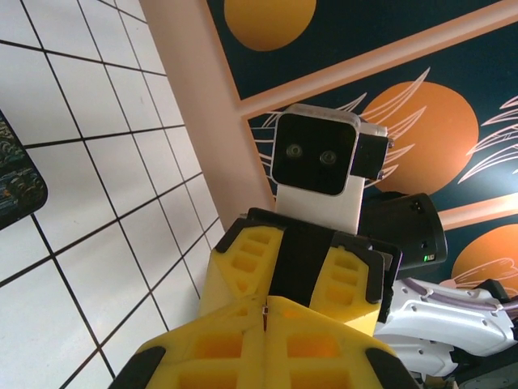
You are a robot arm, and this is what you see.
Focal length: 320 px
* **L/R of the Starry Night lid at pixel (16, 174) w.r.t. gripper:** left
